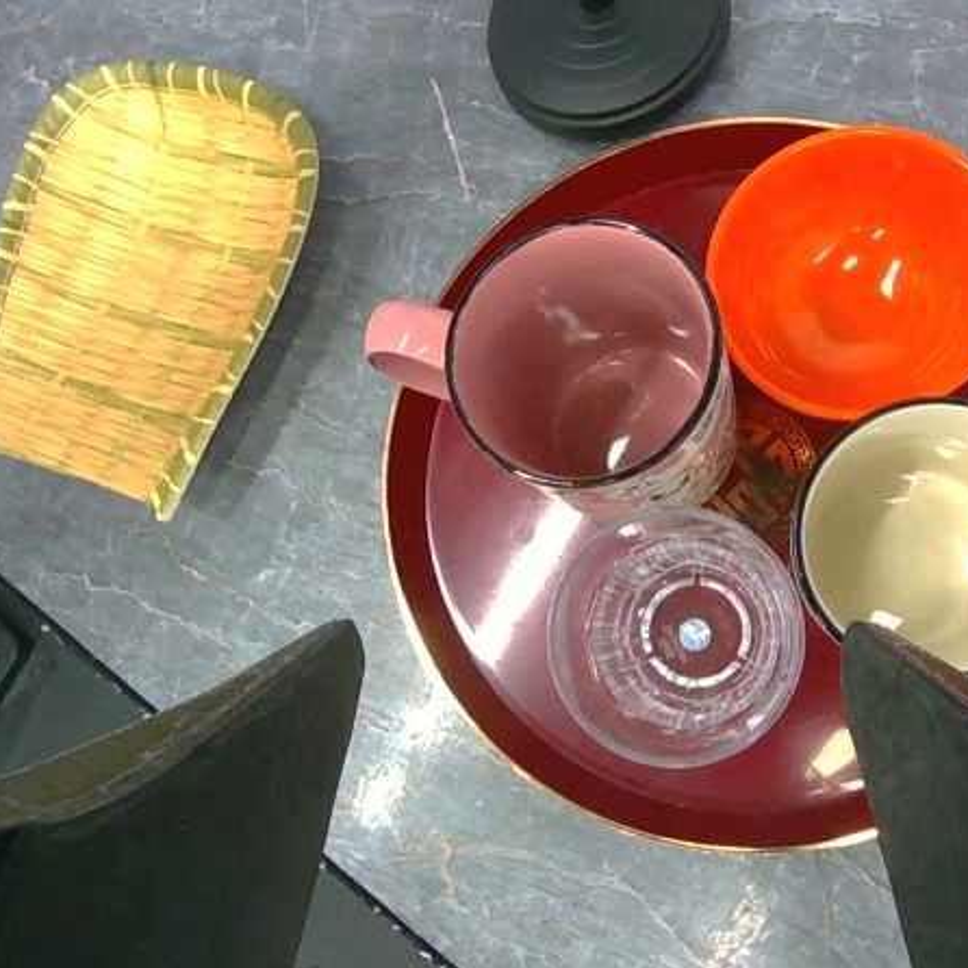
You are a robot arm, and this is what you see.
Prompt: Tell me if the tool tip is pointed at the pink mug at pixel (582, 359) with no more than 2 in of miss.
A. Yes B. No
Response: B

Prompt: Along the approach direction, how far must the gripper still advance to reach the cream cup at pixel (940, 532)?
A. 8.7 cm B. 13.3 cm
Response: B

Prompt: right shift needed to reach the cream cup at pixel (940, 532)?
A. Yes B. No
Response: A

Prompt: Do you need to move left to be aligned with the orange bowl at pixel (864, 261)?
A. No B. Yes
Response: A

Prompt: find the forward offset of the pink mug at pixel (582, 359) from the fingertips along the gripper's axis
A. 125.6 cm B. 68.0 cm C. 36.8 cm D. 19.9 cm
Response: D

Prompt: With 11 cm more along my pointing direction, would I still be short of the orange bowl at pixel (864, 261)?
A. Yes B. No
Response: A

